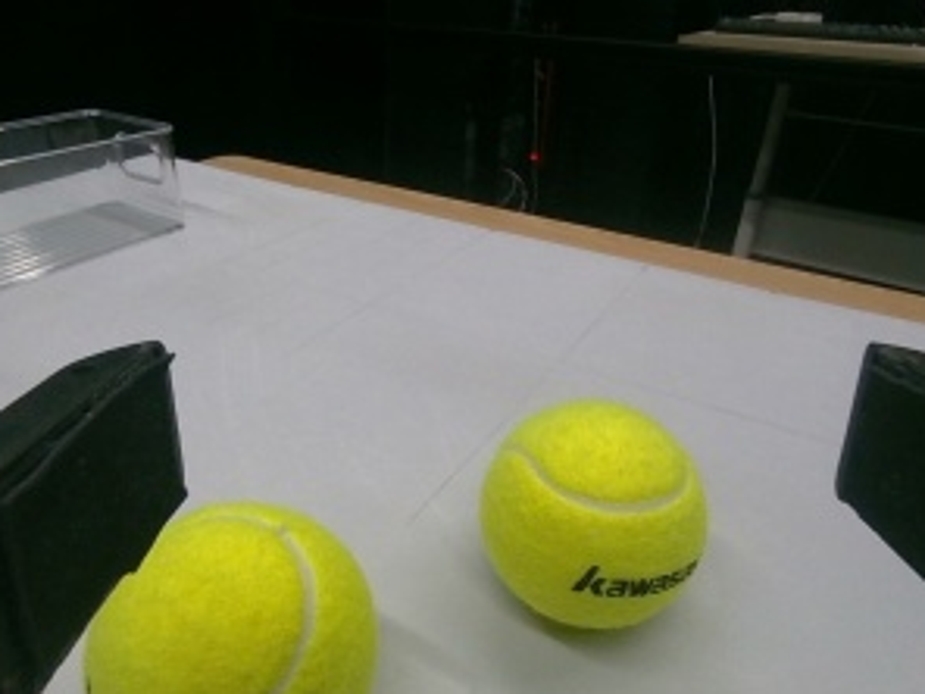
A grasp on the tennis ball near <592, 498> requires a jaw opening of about 6.1 centimeters.
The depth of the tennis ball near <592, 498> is 17.3 centimeters.
